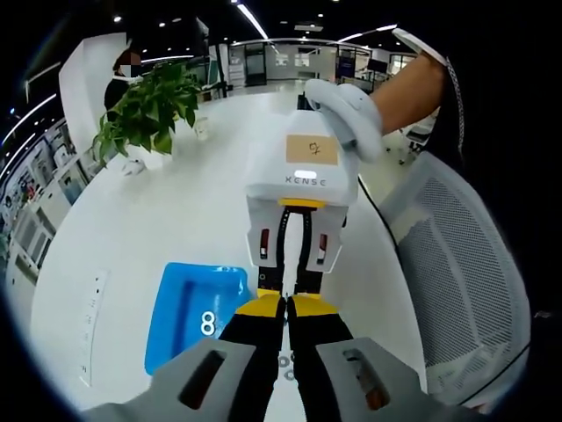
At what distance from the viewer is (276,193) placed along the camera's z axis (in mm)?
94

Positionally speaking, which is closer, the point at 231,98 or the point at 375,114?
the point at 375,114

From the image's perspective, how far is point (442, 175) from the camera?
0.748ft

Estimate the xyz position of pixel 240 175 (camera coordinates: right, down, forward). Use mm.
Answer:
(-112, -94, 454)

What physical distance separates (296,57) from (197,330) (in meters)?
6.198

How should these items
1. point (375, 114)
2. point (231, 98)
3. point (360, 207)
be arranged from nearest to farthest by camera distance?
1. point (375, 114)
2. point (360, 207)
3. point (231, 98)

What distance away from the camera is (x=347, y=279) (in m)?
0.257

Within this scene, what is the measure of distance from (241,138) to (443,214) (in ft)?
2.101

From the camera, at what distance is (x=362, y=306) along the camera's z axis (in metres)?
0.224

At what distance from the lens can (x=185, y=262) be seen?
281 millimetres

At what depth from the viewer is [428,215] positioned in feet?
0.862

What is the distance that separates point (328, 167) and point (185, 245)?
310 millimetres

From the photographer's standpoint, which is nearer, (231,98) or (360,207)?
(360,207)

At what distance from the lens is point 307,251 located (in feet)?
0.522

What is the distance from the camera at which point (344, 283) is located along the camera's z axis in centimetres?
25.1

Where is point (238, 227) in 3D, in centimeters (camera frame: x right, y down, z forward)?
(-8.5, 2.7, 33.6)

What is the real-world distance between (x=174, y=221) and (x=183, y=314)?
0.205 metres
